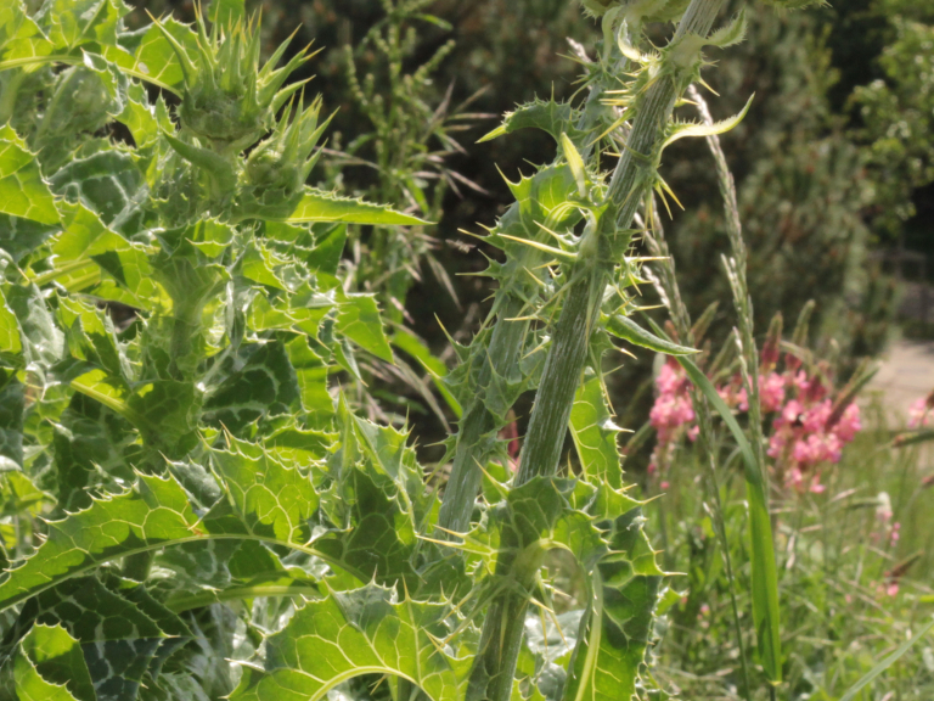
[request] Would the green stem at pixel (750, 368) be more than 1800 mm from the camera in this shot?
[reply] Nope.
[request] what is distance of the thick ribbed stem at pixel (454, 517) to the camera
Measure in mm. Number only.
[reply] 664
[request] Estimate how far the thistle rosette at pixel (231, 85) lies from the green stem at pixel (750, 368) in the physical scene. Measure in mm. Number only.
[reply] 411
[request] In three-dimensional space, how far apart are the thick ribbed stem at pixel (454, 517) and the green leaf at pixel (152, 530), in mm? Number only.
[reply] 125
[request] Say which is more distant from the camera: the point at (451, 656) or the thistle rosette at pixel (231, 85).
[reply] thistle rosette at pixel (231, 85)
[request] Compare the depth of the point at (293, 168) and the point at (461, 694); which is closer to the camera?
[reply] point at (461, 694)
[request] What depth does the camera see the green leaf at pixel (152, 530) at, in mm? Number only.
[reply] 664
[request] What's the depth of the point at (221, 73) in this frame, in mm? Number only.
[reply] 717
